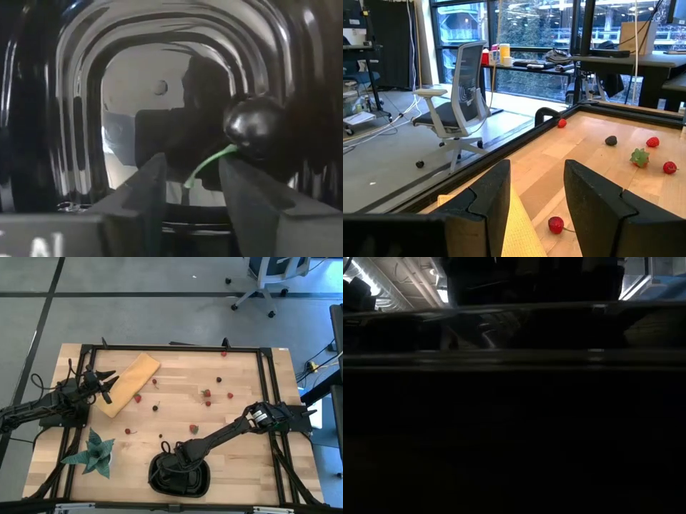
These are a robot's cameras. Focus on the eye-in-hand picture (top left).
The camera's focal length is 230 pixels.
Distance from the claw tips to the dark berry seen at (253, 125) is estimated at 3cm.
